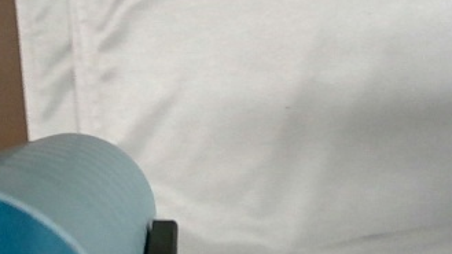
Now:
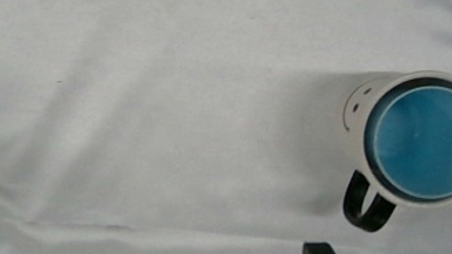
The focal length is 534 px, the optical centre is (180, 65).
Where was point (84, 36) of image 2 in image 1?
[302, 56]
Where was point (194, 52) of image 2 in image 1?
[414, 47]
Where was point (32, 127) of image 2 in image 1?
[269, 158]
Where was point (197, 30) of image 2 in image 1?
[412, 25]
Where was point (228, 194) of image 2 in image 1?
out of view
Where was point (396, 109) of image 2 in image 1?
out of view
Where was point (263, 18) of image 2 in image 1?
out of view
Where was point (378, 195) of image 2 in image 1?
out of view
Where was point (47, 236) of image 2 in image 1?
out of view
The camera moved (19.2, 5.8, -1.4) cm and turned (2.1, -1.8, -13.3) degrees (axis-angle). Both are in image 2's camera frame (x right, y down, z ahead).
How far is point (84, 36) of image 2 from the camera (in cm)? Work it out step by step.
Same point in image 1: (302, 56)
Lens distortion: small
With the camera's turn undone = (302, 56) rotated by (-2.1, 1.8, 13.3) degrees = (316, 106)
Disparity in x = 316 - 84 = 232 px
Pixels from centre = 316 - 180 = 136 px
Depth = (focal length · move right - pixels from centre · move ahead) / disparity = (534 · 19.2 - 136 · (-1.4)) / 232 = (10252.8 - (-190.4)) / 232 = 10443.2 / 232 = 45.0 cm
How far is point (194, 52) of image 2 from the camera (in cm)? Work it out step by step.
Same point in image 1: (414, 47)
Lens distortion: small
With the camera's turn undone = (414, 47) rotated by (-2.1, 1.8, 13.3) degrees = (430, 123)
Disparity in x = 430 - 194 = 236 px
Pixels from centre = 430 - 180 = 250 px
Depth = (focal length · move right - pixels from centre · move ahead) / disparity = (534 · 19.2 - 250 · (-1.4)) / 236 = (10252.8 - (-350)) / 236 = 10602.8 / 236 = 44.9 cm
